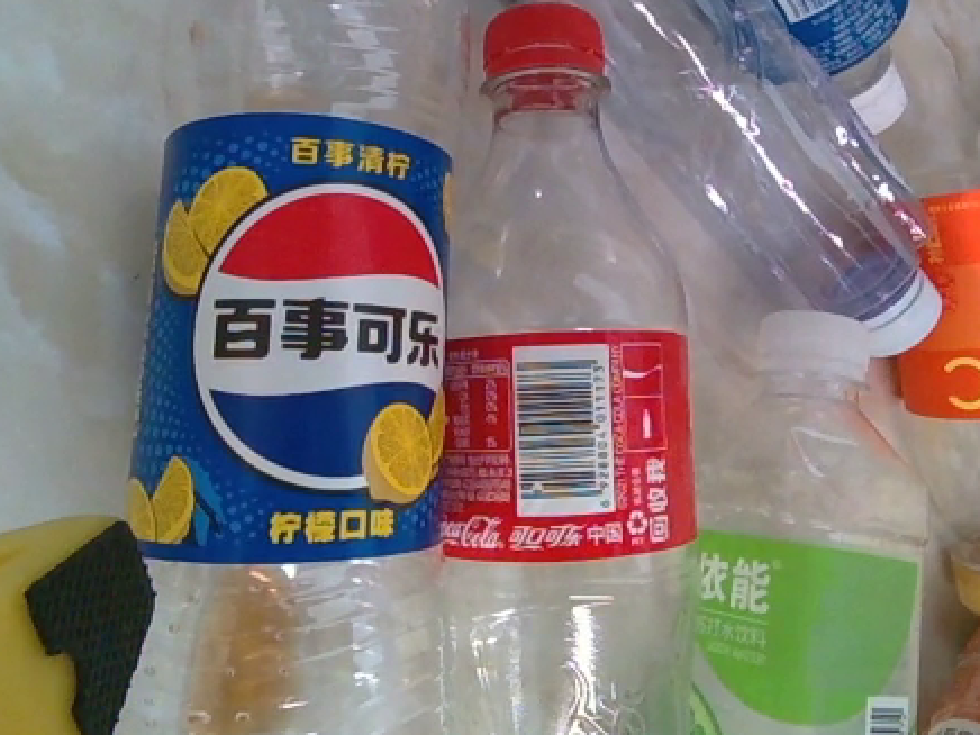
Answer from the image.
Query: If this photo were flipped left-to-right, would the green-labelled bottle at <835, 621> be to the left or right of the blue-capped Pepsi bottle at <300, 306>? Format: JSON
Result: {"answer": "left"}
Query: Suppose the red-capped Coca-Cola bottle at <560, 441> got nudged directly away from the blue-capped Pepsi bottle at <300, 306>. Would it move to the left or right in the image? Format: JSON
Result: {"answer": "right"}
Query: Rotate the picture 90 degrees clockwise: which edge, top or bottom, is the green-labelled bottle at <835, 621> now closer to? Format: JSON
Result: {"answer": "bottom"}
